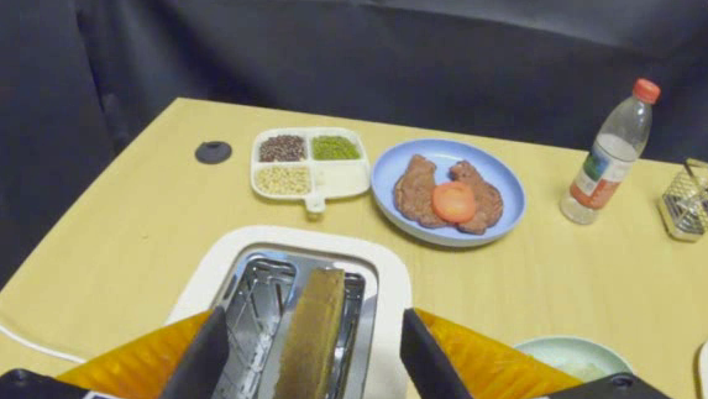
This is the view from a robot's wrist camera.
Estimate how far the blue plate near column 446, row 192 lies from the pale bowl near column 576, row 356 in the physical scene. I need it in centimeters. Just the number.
29

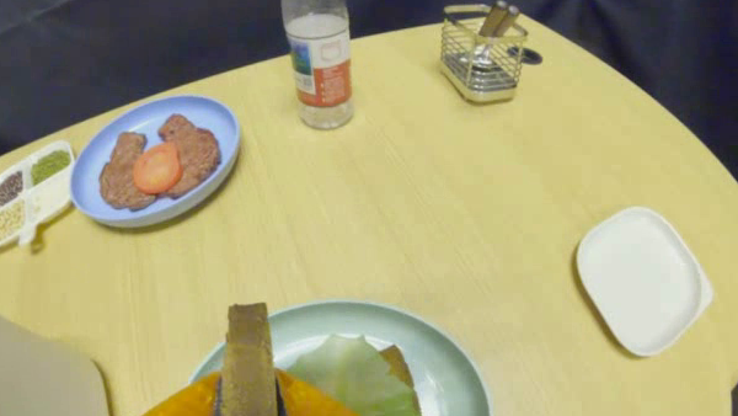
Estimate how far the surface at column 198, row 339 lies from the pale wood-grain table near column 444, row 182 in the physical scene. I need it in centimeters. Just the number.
28

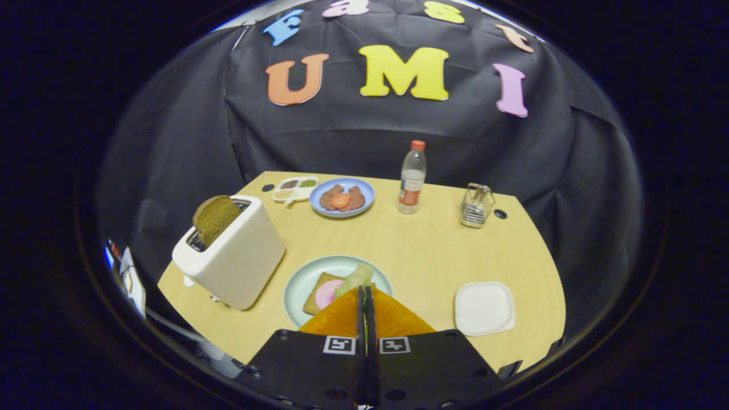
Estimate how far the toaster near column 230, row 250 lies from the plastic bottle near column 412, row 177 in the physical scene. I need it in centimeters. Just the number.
44

